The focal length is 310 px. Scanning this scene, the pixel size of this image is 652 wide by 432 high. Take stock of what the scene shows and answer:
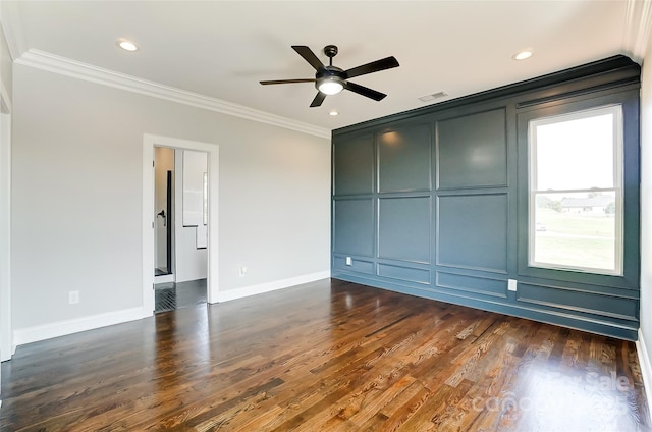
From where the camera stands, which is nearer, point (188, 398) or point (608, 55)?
point (188, 398)

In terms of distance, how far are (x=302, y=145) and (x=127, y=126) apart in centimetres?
259

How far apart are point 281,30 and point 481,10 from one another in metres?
1.52

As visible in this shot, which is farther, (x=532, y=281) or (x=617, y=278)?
(x=532, y=281)

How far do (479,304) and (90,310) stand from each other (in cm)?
450

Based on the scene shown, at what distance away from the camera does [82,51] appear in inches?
111

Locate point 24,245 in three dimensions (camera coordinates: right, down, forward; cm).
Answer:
(-279, 27, 285)

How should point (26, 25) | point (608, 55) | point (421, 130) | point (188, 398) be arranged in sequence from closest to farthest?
1. point (188, 398)
2. point (26, 25)
3. point (608, 55)
4. point (421, 130)

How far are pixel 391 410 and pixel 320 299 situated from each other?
8.16ft

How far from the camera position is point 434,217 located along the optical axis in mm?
4379

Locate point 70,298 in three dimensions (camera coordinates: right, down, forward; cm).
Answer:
(-257, 83, 309)

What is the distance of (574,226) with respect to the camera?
3.28 metres

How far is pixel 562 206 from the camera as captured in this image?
11.0ft

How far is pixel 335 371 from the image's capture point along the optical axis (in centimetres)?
238

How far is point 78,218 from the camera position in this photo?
3.13m

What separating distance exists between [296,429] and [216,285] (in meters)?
2.78

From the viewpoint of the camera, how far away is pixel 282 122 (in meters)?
4.91

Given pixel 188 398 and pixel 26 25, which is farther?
pixel 26 25

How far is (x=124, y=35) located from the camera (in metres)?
2.56

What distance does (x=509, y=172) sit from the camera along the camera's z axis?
12.1 feet

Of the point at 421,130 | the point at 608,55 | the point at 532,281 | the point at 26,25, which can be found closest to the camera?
the point at 26,25

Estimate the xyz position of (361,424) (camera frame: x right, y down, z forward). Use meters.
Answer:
(0.20, 1.21, 1.78)

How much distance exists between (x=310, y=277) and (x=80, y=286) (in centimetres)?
318
